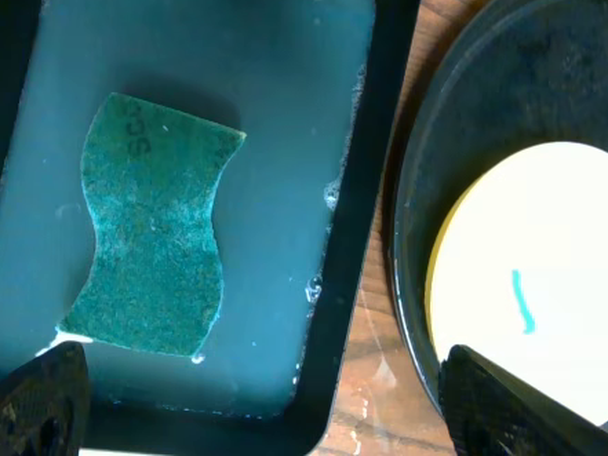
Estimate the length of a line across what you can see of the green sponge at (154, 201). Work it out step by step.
Real size ≈ 12.4 cm
Edge pixels: (134, 349), (168, 109)
Size in the image = √((168 - 134)² + (349 - 109)²) = 242 px
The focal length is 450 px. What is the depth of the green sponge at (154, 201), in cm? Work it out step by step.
Distance from the camera = focal length · real size / size in the image = 450 · 12.4 / 242 = 23.1 cm
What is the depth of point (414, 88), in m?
0.267
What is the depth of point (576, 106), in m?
0.291
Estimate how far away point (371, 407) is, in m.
0.272
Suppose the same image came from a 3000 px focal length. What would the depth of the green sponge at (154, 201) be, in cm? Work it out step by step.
Distance from the camera = focal length · real size / size in the image = 3000 · 12.4 / 242 = 153.7 cm
